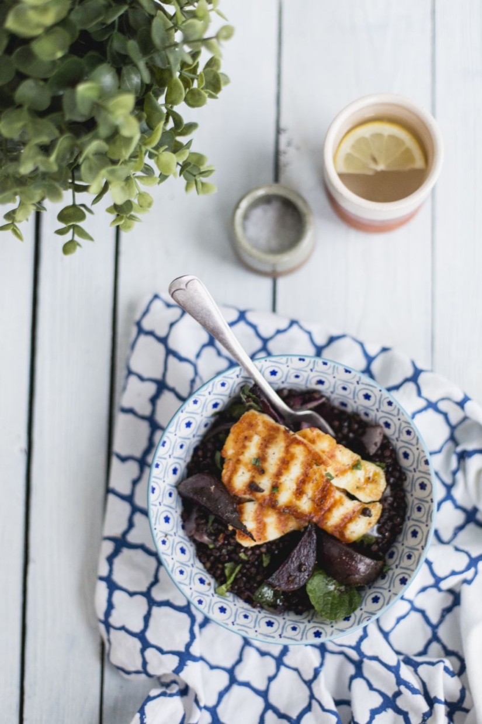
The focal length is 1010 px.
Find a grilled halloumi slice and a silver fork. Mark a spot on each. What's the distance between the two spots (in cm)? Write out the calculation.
Grilled halloumi slice: at (290, 478), depth: about 60.2 cm
Silver fork: at (226, 338), depth: about 58.7 cm
Difference across the image: about 9.0 cm
Depth difference = 60.2 - 58.7 = 1.5 cm
Straight-line distance = sqrt(difference across the image^2 + depth difference^2) = sqrt(9.0^2 + 1.5^2) = 9.1 cm
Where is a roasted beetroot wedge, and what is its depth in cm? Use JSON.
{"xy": [212, 499], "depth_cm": 60.3}
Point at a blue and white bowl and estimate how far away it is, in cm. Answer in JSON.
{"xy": [341, 396], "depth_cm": 63.7}
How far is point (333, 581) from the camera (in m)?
0.609
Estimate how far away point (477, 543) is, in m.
0.656
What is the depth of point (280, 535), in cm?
60.7
